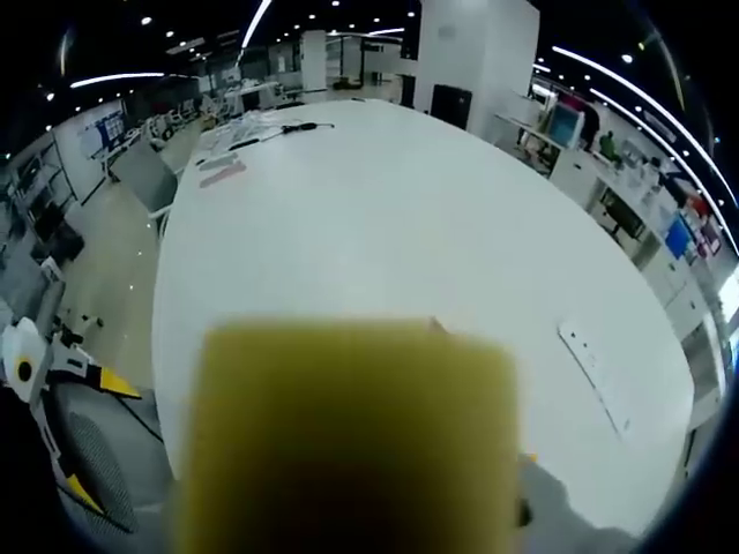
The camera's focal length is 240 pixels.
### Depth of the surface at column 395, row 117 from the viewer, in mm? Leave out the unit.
963

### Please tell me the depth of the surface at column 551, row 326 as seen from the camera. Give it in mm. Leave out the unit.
296

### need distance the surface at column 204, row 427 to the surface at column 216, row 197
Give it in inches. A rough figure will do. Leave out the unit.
20

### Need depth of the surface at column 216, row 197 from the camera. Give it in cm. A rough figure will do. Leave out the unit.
48

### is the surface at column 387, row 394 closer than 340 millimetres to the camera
Yep

